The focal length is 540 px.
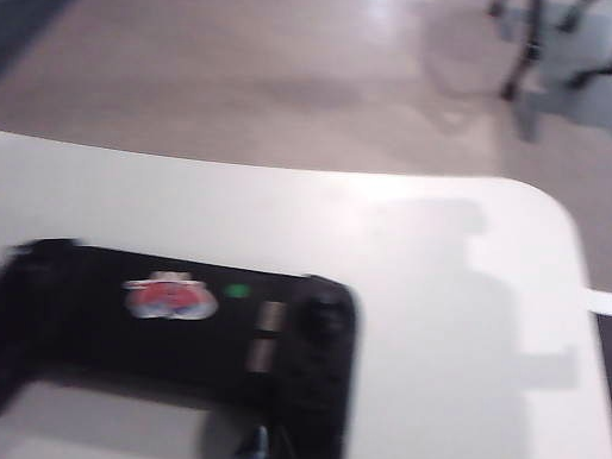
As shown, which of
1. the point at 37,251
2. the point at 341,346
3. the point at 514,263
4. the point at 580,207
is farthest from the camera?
the point at 580,207

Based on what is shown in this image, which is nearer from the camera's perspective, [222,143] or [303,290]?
[303,290]

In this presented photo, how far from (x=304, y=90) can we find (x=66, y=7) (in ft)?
3.402

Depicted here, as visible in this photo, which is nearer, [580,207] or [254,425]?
[254,425]

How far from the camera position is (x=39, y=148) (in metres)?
0.451

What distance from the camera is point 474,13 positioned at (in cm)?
204.1

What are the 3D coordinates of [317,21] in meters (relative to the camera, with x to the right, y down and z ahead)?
(0.042, -0.766, 1.993)

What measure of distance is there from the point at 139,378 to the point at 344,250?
15.9 cm

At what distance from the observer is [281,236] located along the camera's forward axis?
38.7 cm

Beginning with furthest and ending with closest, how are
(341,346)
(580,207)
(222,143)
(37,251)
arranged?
1. (222,143)
2. (580,207)
3. (37,251)
4. (341,346)

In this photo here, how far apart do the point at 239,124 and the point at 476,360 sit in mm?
1363

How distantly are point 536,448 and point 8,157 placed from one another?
0.431 m

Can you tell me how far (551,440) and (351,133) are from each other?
1.333 meters

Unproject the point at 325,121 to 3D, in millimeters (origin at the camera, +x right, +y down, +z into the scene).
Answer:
(59, -321, 1604)

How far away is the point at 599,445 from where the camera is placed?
0.290m

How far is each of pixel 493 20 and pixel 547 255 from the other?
1894 mm

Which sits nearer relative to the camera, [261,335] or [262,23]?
[261,335]

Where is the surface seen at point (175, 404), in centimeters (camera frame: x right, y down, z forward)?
(-7.3, 9.8, 30.7)

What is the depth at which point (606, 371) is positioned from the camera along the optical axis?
525 mm

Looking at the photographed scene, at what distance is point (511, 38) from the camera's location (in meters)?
1.924

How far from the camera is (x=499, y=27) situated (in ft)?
6.457

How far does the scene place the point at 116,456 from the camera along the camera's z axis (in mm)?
290

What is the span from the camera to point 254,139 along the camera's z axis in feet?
5.080
